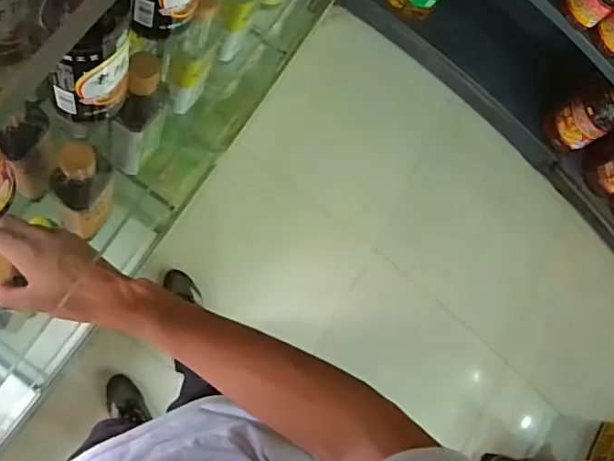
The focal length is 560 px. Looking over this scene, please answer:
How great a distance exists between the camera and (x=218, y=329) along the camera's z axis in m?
0.43

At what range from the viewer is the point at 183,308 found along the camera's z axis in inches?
17.07

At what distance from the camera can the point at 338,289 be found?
4.886 feet

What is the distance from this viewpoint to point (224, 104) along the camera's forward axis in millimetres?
1067

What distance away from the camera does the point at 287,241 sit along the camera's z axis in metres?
1.48

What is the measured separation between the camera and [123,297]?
1.440 ft

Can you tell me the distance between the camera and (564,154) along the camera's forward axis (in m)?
1.74

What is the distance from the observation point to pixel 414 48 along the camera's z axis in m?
1.71
